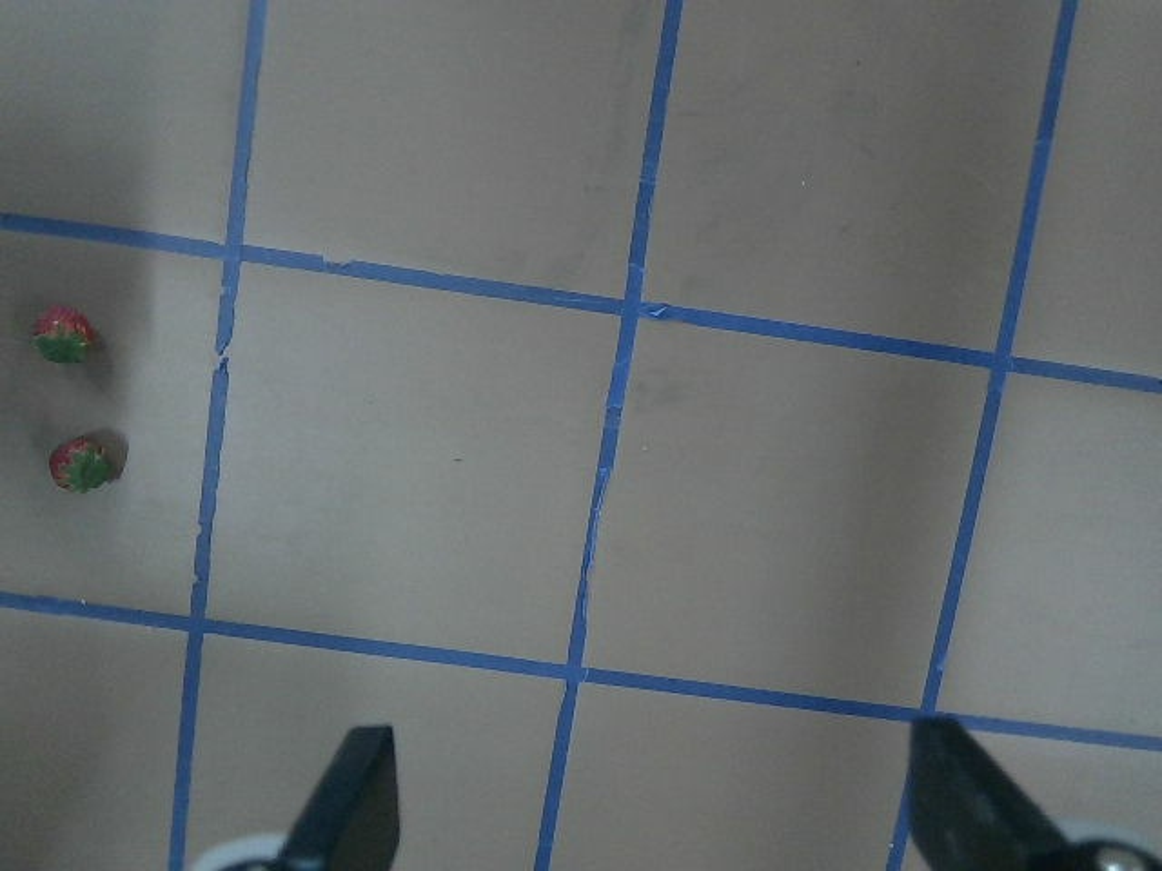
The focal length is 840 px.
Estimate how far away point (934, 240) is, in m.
0.520
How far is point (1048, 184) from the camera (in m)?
0.516
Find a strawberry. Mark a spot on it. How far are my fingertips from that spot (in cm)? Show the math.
Where the fingertips would meet: pixel (647, 741), depth: about 16.0 cm
Strawberry: pixel (62, 334), depth: about 49.1 cm
Forward = object depth - fingertip depth = 49.1 - 16.0 = 33.1 cm
Right of the fingertips: about -31.7 cm
Down from the fingertips: about -11.8 cm
Total distance = sqrt(forward^2 + right^2 + down^2) = sqrt(33.1^2 + (-31.7)^2 + (-11.8)^2) = 47.3 cm
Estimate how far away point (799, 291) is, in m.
0.523
